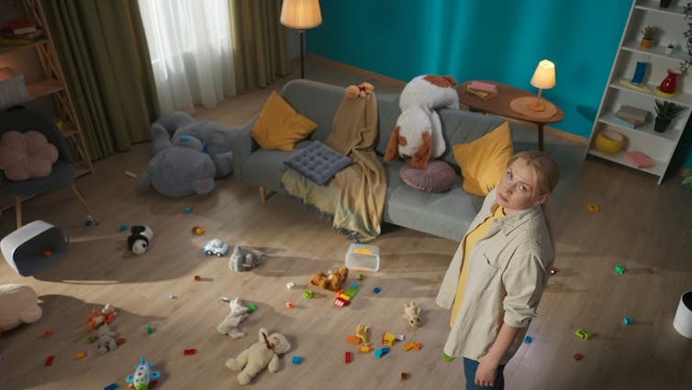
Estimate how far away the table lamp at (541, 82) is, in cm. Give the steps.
Endpoints: (551, 61), (532, 108)
True size ~ 38.5 cm
Size in pixels = sqrt((551 - 532)**2 + (108 - 61)**2) = 51 px
Focal length ~ 560 px
Distance = focal length * true size / size in pixels = 560 * 38.5 / 51 = 422.7 cm
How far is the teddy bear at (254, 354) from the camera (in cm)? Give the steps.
Endpoints: (237, 382), (286, 336)
True size ~ 33.8 cm
Size in pixels = sqrt((286 - 237)**2 + (382 - 336)**2) = 67 px
Distance = focal length * true size / size in pixels = 560 * 33.8 / 67 = 282.5 cm
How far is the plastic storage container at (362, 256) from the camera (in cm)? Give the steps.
Endpoints: (344, 257), (380, 257)
True size ~ 22.1 cm
Size in pixels = 380 - 344 = 36 px
Distance = focal length * true size / size in pixels = 560 * 22.1 / 36 = 343.8 cm
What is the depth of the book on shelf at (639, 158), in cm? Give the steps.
Endpoints: (626, 151), (651, 167)
True size ~ 23.1 cm
Size in pixels = sqrt((651 - 626)**2 + (167 - 151)**2) = 30 px
Distance = focal length * true size / size in pixels = 560 * 23.1 / 30 = 431.2 cm
